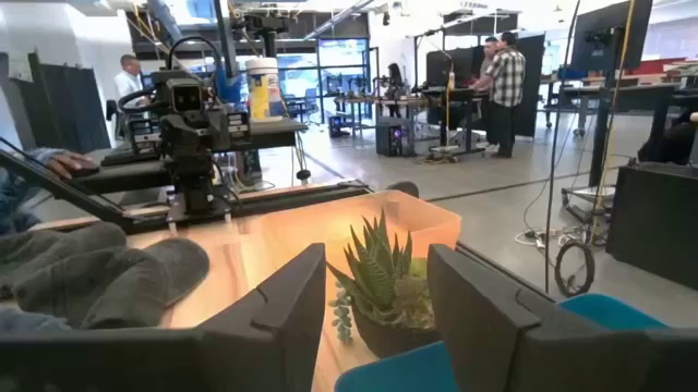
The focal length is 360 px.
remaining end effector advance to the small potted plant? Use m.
Approx. 0.159 m
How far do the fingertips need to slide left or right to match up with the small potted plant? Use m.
0.023 m right
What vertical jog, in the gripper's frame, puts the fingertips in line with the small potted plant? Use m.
0.125 m down
